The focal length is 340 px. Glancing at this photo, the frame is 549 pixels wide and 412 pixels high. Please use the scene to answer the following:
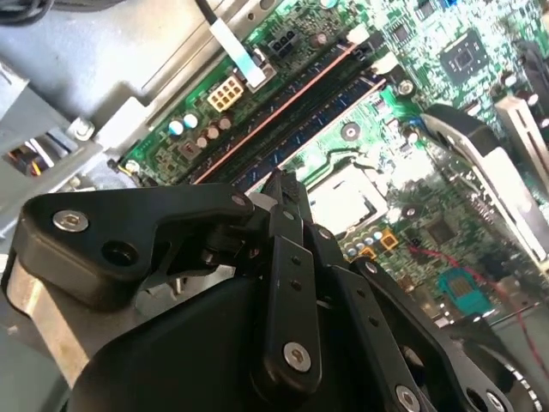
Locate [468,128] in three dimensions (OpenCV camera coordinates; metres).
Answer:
(0.084, -0.033, 0.144)

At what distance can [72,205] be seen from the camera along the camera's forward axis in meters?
0.07

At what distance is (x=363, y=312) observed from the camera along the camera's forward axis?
0.08 metres

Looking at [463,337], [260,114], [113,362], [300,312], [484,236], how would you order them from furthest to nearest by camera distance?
[484,236], [463,337], [260,114], [300,312], [113,362]

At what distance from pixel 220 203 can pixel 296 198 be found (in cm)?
4.8

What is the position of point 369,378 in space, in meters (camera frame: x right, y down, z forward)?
(0.019, 0.034, 0.067)

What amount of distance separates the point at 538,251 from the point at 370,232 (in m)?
0.10

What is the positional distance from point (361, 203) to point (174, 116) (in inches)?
5.18

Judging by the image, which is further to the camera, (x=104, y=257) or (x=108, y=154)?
(x=108, y=154)

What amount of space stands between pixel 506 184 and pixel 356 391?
12.6 cm

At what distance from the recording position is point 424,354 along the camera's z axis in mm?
91

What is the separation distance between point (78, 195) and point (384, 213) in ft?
0.66

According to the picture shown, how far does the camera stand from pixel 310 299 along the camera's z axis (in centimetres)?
8.0

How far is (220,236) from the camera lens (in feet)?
0.36

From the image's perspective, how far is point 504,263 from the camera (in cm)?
24.4

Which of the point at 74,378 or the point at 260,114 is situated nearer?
the point at 74,378

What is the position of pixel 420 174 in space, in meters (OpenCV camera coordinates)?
(0.097, -0.020, 0.223)

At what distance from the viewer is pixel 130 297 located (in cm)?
6.9

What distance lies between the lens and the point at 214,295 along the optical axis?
7.7 cm

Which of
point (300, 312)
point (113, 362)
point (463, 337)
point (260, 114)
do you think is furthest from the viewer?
point (463, 337)

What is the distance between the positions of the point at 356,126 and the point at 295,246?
0.13 meters

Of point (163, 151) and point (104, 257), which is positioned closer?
point (104, 257)

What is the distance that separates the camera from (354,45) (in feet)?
0.51
